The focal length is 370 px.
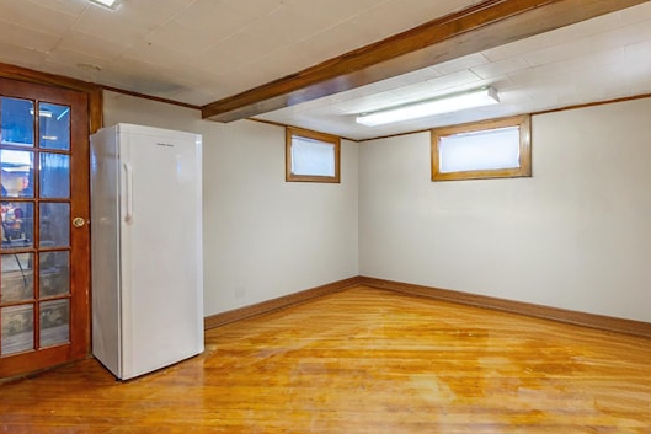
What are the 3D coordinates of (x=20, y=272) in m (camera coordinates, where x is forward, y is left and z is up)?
(2.60, 2.29, -0.42)

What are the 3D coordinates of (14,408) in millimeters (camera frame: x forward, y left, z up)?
(2213, 1973, -1214)

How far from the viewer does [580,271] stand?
4088 millimetres

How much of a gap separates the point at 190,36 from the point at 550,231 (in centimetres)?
409

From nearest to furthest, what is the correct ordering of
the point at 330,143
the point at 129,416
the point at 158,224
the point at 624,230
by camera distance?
1. the point at 129,416
2. the point at 158,224
3. the point at 624,230
4. the point at 330,143

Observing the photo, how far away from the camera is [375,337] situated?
3630mm

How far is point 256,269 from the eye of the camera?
4.28 m

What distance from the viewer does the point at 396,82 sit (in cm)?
308

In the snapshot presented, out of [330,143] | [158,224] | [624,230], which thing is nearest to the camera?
[158,224]

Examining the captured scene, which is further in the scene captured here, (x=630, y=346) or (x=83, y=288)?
(x=630, y=346)

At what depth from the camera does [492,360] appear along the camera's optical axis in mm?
3138

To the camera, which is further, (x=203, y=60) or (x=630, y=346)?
(x=630, y=346)

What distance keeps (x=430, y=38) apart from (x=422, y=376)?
2320 millimetres

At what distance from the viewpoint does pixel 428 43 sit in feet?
6.88

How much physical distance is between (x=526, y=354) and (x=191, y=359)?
2.82 meters

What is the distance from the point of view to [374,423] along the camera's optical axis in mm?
2224

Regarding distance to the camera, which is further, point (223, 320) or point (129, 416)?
point (223, 320)

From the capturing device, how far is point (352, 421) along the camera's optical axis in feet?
7.35

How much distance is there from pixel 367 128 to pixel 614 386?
3490 mm

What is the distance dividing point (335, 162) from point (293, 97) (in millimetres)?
2462

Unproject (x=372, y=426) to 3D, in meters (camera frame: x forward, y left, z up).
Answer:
(2.20, -0.26, -1.22)

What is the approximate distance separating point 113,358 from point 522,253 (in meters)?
4.28

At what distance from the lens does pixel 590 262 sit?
4.03 m
